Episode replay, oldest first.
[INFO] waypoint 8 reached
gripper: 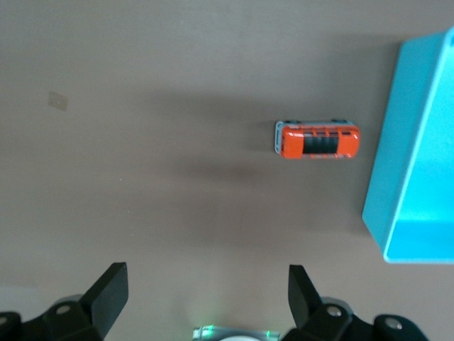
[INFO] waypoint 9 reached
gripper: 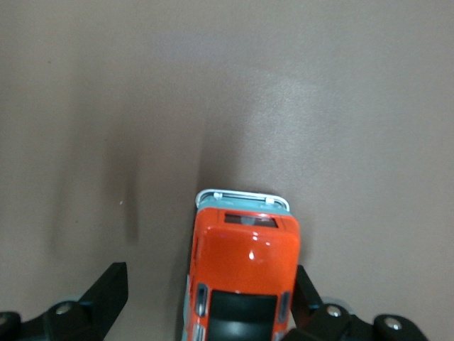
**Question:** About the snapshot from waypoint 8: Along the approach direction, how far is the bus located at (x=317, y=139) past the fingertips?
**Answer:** The bus located at (x=317, y=139) is 232 millimetres ahead.

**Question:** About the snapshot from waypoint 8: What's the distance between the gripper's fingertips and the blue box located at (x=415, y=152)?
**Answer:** 290 millimetres away.

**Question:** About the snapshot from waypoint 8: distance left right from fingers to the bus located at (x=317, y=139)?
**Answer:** Approximately 138 millimetres to the right.

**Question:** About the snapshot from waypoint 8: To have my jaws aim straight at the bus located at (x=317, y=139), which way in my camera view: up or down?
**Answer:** Up, in its own frame.

